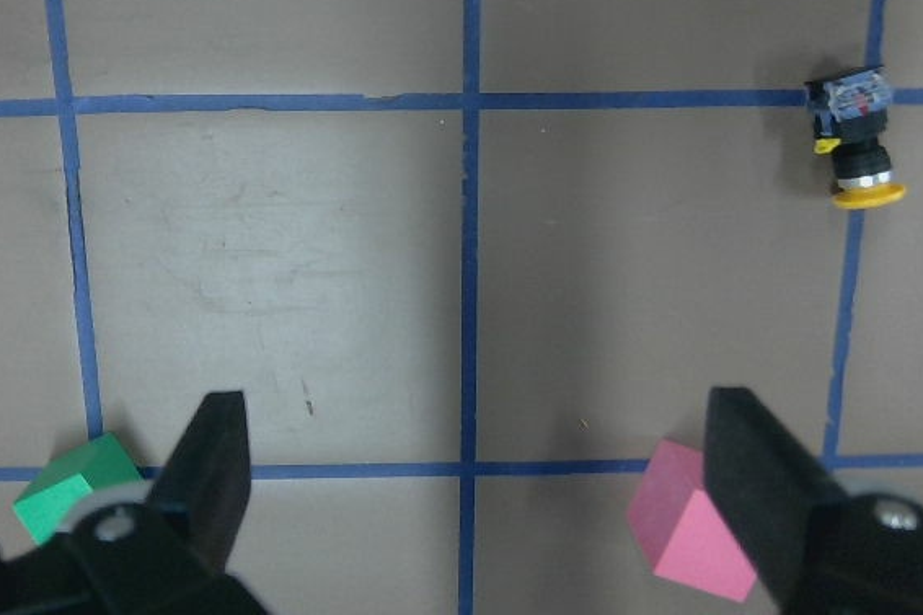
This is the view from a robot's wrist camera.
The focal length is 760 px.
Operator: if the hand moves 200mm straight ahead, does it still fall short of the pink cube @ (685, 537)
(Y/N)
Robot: Y.
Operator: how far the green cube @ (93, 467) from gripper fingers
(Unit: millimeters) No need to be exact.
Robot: 379
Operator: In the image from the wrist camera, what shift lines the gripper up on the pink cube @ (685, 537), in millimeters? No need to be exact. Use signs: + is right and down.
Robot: 138, 202
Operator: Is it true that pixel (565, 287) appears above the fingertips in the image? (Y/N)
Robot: Y.
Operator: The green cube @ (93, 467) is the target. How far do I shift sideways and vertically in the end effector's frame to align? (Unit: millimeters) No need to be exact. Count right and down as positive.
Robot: -213, 168
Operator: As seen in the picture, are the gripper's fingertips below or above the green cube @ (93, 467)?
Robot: Above.
